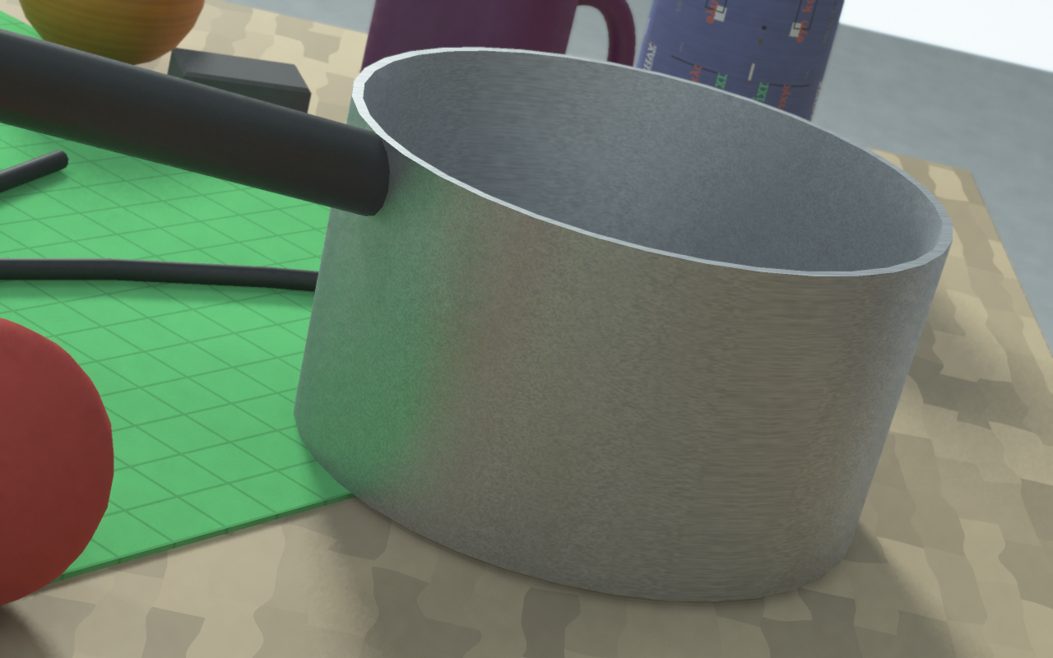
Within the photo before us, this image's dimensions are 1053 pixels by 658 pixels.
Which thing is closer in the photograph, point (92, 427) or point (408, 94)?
point (92, 427)

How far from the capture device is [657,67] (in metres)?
1.061

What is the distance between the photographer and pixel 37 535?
1.937 ft

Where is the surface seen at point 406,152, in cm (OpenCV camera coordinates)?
(-3.1, -4.5, 69.1)

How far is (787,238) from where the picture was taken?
0.815 meters

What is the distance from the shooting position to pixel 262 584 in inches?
26.15

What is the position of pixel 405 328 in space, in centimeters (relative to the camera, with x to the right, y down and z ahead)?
(-3.1, 0.0, 69.6)

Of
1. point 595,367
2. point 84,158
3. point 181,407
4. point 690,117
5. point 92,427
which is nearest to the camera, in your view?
point 92,427

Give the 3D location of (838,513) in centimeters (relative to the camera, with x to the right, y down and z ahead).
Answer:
(8.5, 5.0, 72.9)

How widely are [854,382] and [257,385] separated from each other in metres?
0.178

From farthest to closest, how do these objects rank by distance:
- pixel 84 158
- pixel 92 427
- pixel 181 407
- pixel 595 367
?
pixel 84 158, pixel 181 407, pixel 595 367, pixel 92 427

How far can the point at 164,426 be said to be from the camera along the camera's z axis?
73.3cm

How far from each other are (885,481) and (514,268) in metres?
0.193

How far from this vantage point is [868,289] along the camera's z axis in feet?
2.255

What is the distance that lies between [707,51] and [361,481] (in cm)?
37.8

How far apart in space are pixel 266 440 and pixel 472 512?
0.073m

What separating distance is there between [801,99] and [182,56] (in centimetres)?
24.9

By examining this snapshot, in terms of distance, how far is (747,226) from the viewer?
0.823m

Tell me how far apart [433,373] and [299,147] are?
0.221 ft

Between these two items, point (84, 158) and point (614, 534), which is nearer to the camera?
point (614, 534)

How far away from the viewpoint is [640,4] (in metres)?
5.117

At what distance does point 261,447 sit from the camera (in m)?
0.734
